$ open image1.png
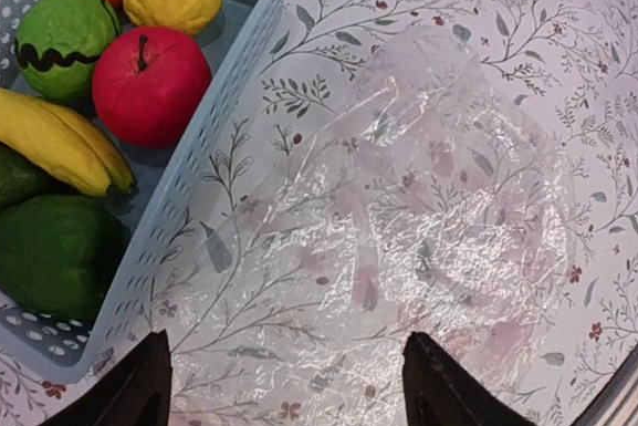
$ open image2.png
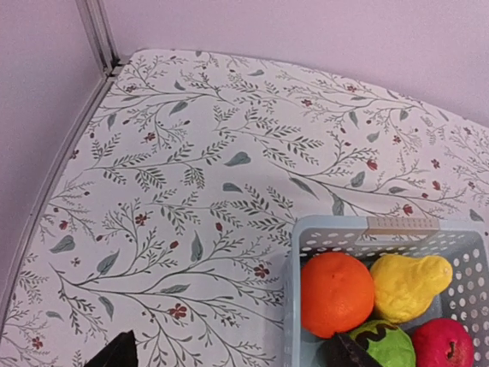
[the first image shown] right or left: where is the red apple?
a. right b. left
b. left
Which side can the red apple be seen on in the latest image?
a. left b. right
b. right
